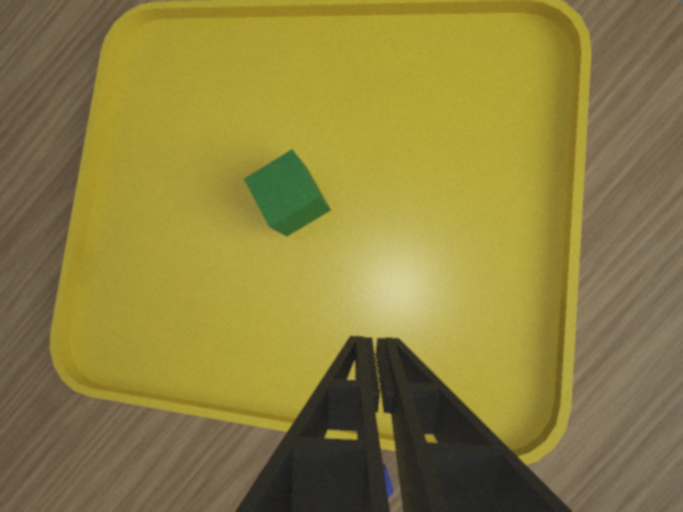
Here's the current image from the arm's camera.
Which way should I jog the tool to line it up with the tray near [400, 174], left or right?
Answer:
From what I can see, right.
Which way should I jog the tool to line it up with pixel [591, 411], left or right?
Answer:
From what I can see, right.
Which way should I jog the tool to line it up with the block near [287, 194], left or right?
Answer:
From what I can see, left.
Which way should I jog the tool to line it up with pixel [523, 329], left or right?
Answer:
From what I can see, right.
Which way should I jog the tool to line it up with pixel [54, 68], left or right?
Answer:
From what I can see, left.
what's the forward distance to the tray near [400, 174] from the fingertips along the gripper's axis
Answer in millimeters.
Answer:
Close to 127 millimeters.
